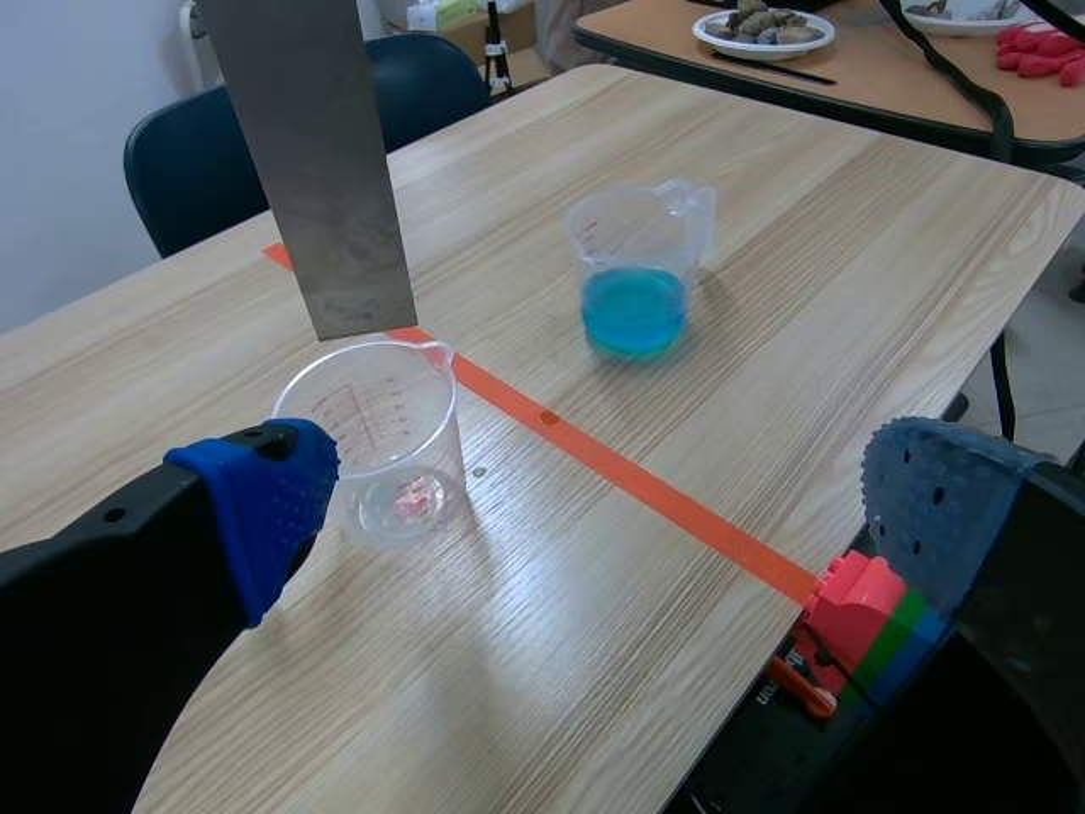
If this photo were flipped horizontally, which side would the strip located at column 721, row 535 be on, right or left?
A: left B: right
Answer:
A
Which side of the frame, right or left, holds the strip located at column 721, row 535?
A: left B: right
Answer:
B
